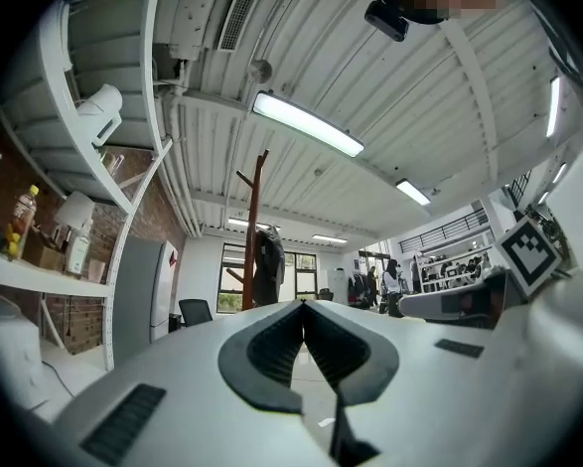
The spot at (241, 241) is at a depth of 4.79 metres.
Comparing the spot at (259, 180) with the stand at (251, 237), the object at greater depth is the spot at (259, 180).
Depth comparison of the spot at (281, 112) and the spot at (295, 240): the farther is the spot at (295, 240).
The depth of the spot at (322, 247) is 5.26 metres.
